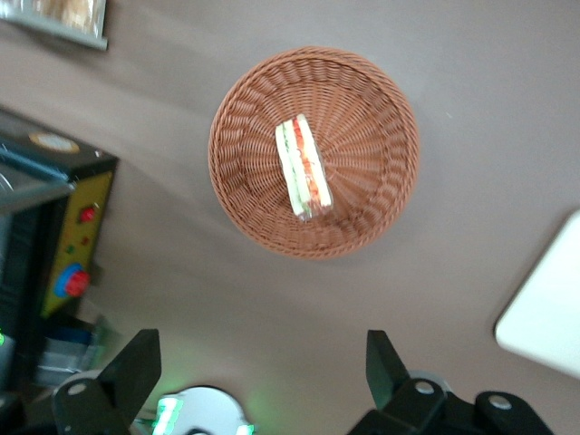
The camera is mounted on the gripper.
Q: Quick check: width of the basket at (362, 196)? Round it.
A: ~29 cm
Q: Given the sandwich at (303, 168) and the basket at (362, 196), return the one closer to the camera.
A: The sandwich
